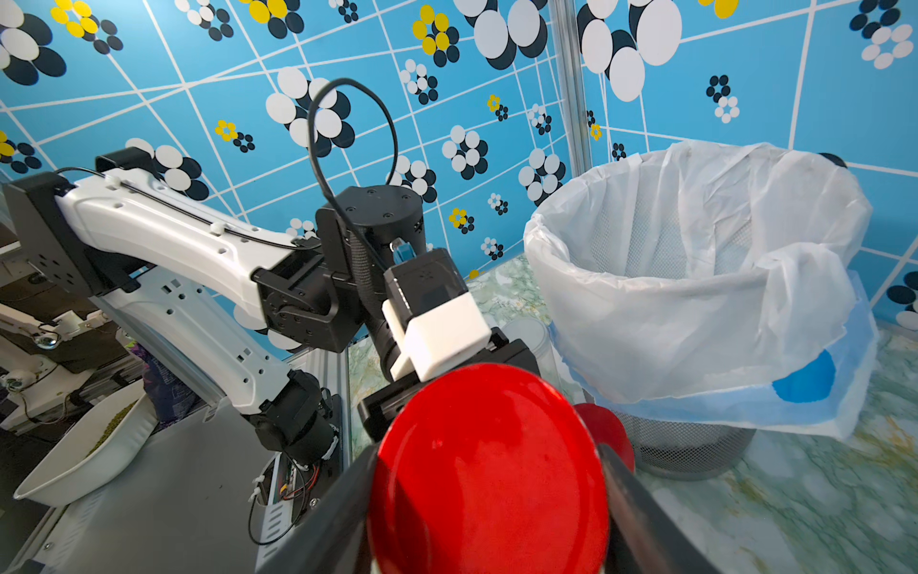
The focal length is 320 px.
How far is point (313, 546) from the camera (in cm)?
6.3
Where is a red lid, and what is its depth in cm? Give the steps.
Pixel: (489, 487)
Edges: (376, 469), (601, 469)
Size in pixels = 601 - 376 = 225 px
Physical size ≈ 5.5 cm
Depth = focal length × physical size / size in pixels = 320 × 5.5 / 225 = 7.8 cm
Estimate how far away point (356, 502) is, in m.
0.075
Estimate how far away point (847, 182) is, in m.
0.225
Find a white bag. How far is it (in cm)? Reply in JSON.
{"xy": [690, 252], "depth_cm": 37.8}
